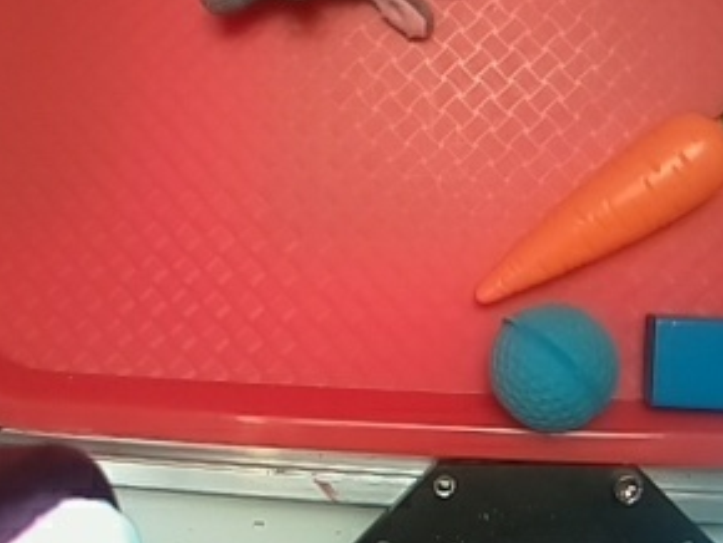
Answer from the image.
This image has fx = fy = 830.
[INFO] carrot (x, y): column 622, row 198
[INFO] camera depth of the blue ball: 25cm
[INFO] straight-line distance the red tray at column 153, row 312 to the surface at column 474, row 364: 12cm
